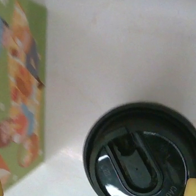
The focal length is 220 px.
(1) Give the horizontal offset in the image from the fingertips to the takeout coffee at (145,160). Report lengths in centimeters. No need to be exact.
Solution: right by 3
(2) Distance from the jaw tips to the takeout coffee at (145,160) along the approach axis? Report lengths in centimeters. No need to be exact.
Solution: 5
